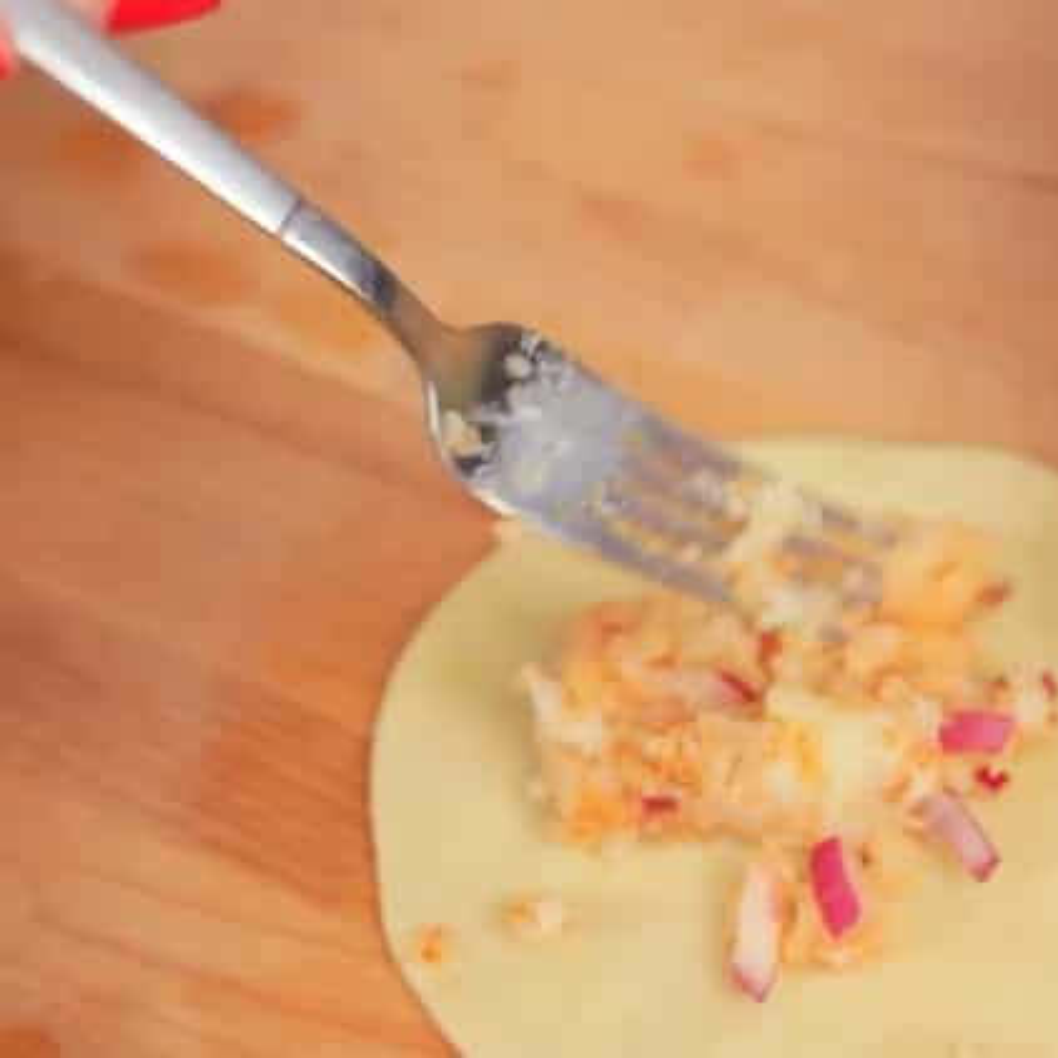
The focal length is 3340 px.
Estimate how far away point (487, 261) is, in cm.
47.7
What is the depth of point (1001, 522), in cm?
43.5
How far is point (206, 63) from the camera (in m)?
0.507
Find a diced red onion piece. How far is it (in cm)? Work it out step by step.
Location: (758, 931)
Edge pixels: (753, 999), (763, 866)
Size in the image = √((763 - 753)² + (999 - 866)²) = 133 px
Real size ≈ 1.6 cm
Depth = focal length × real size / size in the image = 3340 × 1.6 / 133 = 40.2 cm
